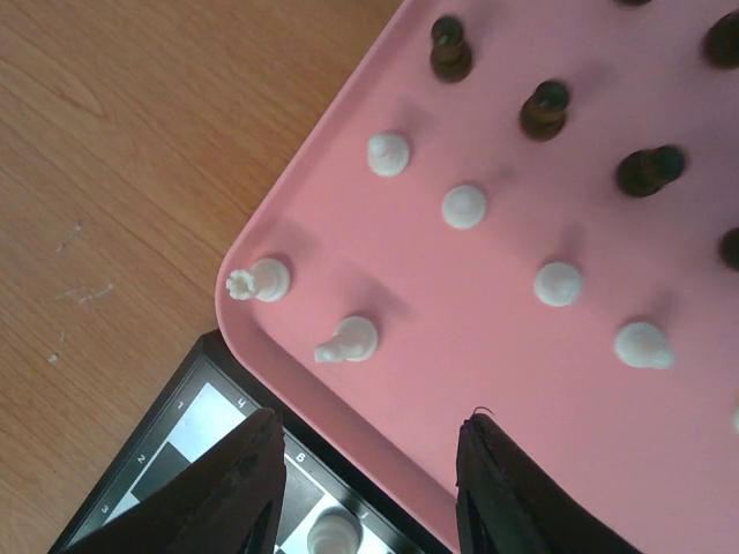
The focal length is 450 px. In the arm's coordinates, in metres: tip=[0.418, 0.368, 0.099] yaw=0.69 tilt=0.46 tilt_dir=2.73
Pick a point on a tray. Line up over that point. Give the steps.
Tray: at (485, 382)
Spot straight below the gripper: (423, 355)
Error right in the picture ≈ 0.024 m
Error up in the picture ≈ -0.011 m
Picture right, in the arm's axes = (cos(yaw), sin(yaw)) = (cos(0.69), sin(0.69)) = (0.771, 0.637)
Picture up, in the arm's axes = (-sin(yaw), cos(yaw)) = (-0.637, 0.771)
Move = error right × picture right + error up × picture up = 0.024 × (0.771, 0.637) + (-0.011) × (-0.637, 0.771) = (0.026, 0.007) m
Target = tip + move = (0.418, 0.368) + (0.026, 0.007) = (0.444, 0.375) m
Length of the move = √(0.026² + 0.007²) = 0.027 m
Lined up before moving (within 0.02 m)? 0.027 ≥ 0.02, so no
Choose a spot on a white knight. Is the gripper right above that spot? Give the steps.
White knight: at (349, 339)
Spot straight below the gripper: (423, 355)
Error right in the picture ≈ -0.026 m
Error up in the picture ≈ 0.007 m
Picture right, in the arm's axes = (cos(yaw), sin(yaw)) = (cos(0.69), sin(0.69)) = (0.771, 0.637)
Picture up, in the arm's axes = (-sin(yaw), cos(yaw)) = (-0.637, 0.771)
Move = error right × picture right + error up × picture up = -0.026 × (0.771, 0.637) + 0.007 × (-0.637, 0.771) = (-0.025, -0.011) m
Target = tip + move = (0.418, 0.368) + (-0.025, -0.011) = (0.393, 0.357) m
Length of the move = √((-0.025)² + (-0.011)²) = 0.027 m
Lined up (within 0.02 m)? 0.027 ≥ 0.02, so no
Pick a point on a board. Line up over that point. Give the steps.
Board: at (174, 451)
Spot straight below the gripper: (423, 355)
Error right in the picture ≈ -0.101 m
Error up in the picture ≈ -0.044 m
Picture right, in the arm's axes = (cos(yaw), sin(yaw)) = (cos(0.69), sin(0.69)) = (0.771, 0.637)
Picture up, in the arm's axes = (-sin(yaw), cos(yaw)) = (-0.637, 0.771)
Move = error right × picture right + error up × picture up = -0.101 × (0.771, 0.637) + (-0.044) × (-0.637, 0.771) = (-0.050, -0.098) m
Target = tip + move = (0.418, 0.368) + (-0.050, -0.098) = (0.368, 0.270) m
Length of the move = √((-0.050)² + (-0.098)²) = 0.110 m
Lined up before moving (within 0.02 m)? 0.110 ≥ 0.02, so no
